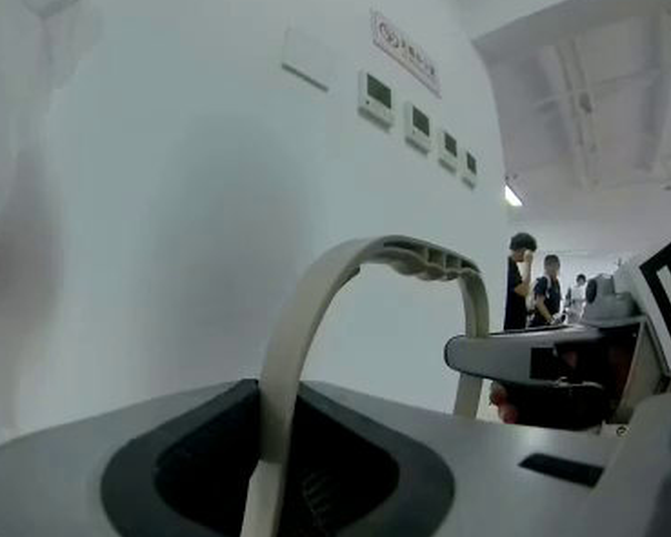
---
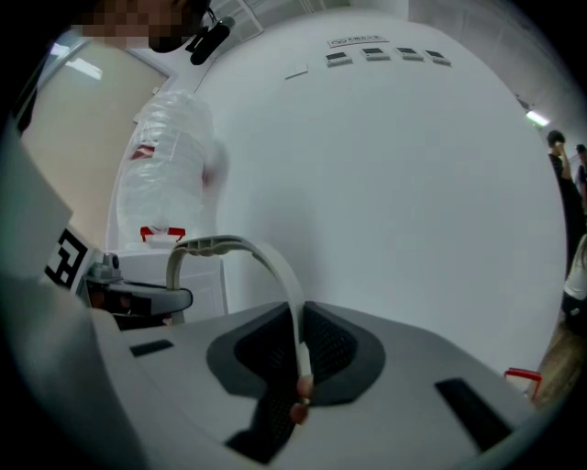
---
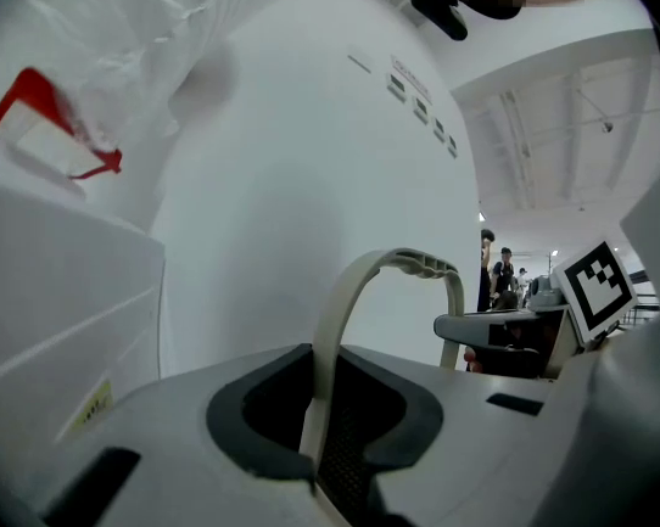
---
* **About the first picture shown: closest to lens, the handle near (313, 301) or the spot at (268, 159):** handle near (313, 301)
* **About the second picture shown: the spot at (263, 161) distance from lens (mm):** 328
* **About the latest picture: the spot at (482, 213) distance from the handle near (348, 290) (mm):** 6473
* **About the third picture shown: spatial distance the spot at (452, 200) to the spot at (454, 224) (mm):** 96
